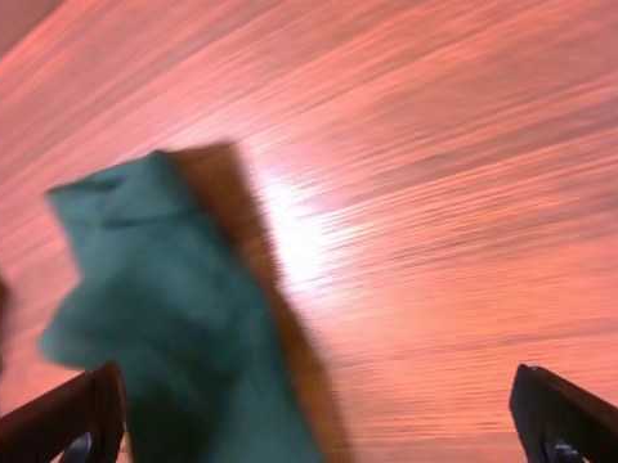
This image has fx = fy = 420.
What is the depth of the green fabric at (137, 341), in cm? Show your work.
Actual span ≈ 14.5 cm
Edge pixels: (67, 366), (263, 297)
Span in pixels = √((263 − 67)² + (366 − 297)²) = 208 px
Distance from the camera = focal length × actual span / span in pixels = 420 × 14.5 / 208 = 29.3 cm
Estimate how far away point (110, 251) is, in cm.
30.4
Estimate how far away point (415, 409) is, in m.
0.260
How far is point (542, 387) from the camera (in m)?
0.084
